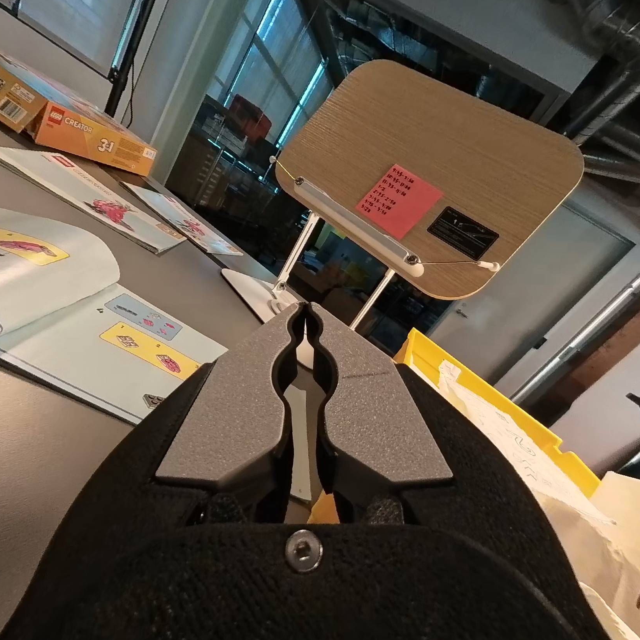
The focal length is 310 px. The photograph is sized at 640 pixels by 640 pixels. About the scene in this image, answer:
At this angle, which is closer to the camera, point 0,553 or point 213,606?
point 213,606

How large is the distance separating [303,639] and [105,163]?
2.332ft

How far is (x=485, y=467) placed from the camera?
0.219 ft

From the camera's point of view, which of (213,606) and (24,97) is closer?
(213,606)

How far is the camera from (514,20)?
7.512 feet

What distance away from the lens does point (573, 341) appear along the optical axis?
3.581 m

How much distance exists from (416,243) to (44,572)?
1.325 ft

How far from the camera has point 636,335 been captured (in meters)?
2.251

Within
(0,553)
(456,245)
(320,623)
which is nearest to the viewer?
(320,623)

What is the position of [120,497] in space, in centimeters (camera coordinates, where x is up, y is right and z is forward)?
(-3.5, -3.9, 5.8)

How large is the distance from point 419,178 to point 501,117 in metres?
0.117

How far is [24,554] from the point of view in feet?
0.325

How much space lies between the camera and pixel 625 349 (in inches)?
89.42

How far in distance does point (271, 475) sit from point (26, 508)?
0.367 feet

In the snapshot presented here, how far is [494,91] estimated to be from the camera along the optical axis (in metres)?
3.361

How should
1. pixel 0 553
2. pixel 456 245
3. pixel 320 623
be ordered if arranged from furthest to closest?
pixel 456 245 > pixel 0 553 > pixel 320 623

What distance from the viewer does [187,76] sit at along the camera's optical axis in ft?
9.850

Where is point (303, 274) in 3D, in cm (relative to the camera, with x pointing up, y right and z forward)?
(45.1, -17.4, 319.5)

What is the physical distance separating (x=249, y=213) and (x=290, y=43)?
2.293 meters

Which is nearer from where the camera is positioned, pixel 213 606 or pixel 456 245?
pixel 213 606

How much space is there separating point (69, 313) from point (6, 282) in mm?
46

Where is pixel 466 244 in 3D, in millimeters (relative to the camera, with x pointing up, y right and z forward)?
(87, 169, 379)

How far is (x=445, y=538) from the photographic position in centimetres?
5.1
